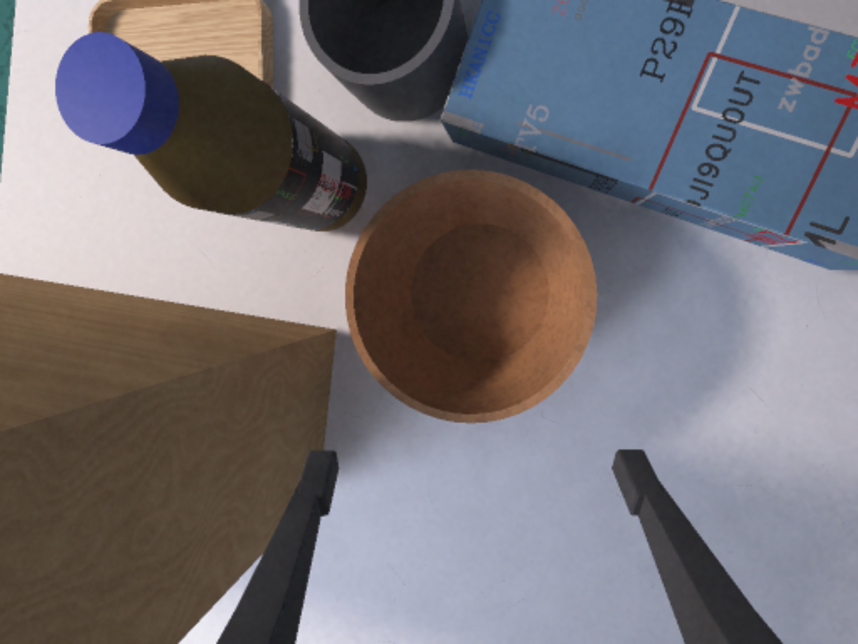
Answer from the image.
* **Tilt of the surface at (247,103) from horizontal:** 63 deg
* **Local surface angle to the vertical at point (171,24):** 90 deg
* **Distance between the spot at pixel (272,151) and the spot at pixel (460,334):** 138 millimetres
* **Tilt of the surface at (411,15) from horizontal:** 0 deg
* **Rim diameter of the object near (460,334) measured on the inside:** 101 millimetres
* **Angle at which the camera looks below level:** 77 deg
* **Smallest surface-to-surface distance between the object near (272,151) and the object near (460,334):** 29 millimetres
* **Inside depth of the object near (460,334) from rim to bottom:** 59 millimetres
